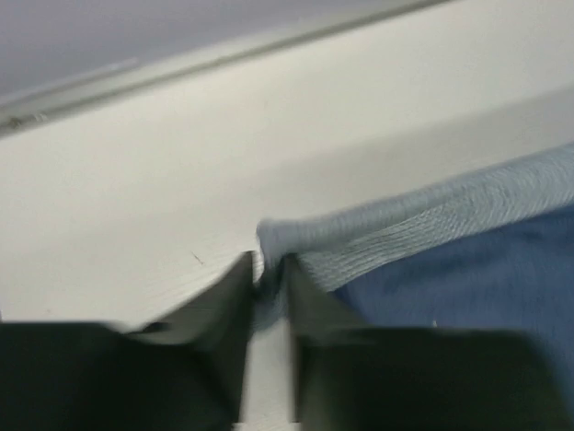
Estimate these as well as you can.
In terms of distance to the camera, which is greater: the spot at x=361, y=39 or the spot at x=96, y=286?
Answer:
the spot at x=361, y=39
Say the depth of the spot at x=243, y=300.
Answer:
10.0 cm
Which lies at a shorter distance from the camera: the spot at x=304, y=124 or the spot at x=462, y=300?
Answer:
the spot at x=462, y=300
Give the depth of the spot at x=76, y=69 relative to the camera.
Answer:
35.1 cm
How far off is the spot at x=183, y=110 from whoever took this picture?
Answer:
36.3 cm
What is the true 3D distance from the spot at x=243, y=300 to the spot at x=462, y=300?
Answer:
26.3 cm
